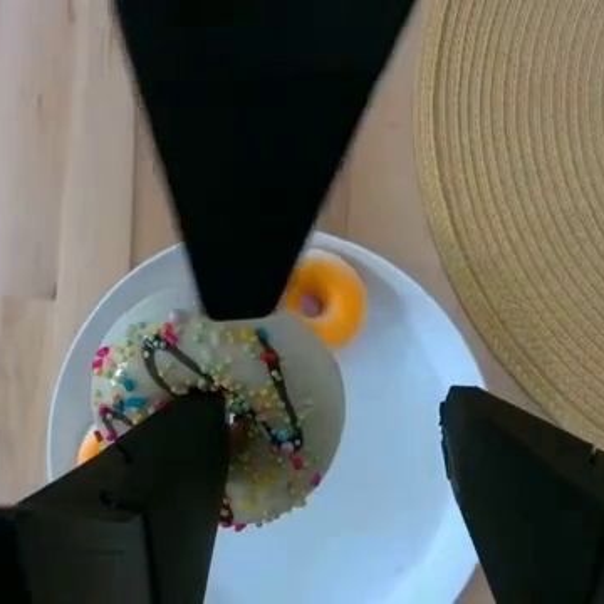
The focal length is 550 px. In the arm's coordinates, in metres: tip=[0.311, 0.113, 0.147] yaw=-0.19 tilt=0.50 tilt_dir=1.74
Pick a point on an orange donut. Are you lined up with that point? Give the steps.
Orange donut: at (326, 287)
Going straight down, the gripper lands at: (341, 402)
Gap right in the picture ≈ -0.018 m
Gap up in the picture ≈ 0.041 m
Picture right, in the arm's axes = (cos(yaw), sin(yaw)) = (cos(-0.19), sin(-0.19)) = (0.982, -0.189)
Picture up, in the arm's axes = (-sin(yaw), cos(yaw)) = (0.189, 0.982)
Move = gap right × picture right + gap up × picture up = -0.018 × (0.982, -0.189) + 0.041 × (0.189, 0.982) = (-0.010, 0.044) m
Target = tip + move = (0.311, 0.113) + (-0.010, 0.044) = (0.301, 0.157) m
Distance to move = √((-0.010)² + 0.044²) = 0.045 m
Lined up (within 0.02 m)? 0.045 ≥ 0.02, so no
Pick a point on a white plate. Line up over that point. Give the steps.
White plate: at (374, 546)
Going straight down, the gripper lands at: (341, 402)
Gap right in the picture ≈ -0.002 m
Gap up in the picture ≈ -0.071 m
Picture right, in the arm's axes = (cos(yaw), sin(yaw)) = (cos(-0.19), sin(-0.19)) = (0.982, -0.189)
Picture up, in the arm's axes = (-sin(yaw), cos(yaw)) = (0.189, 0.982)
Move = gap right × picture right + gap up × picture up = -0.002 × (0.982, -0.189) + (-0.071) × (0.189, 0.982) = (-0.015, -0.069) m
Target = tip + move = (0.311, 0.113) + (-0.015, -0.069) = (0.296, 0.044) m
Distance to move = √((-0.015)² + (-0.069)²) = 0.071 m
Already lined up (within 0.02 m)? 0.071 ≥ 0.02, so no
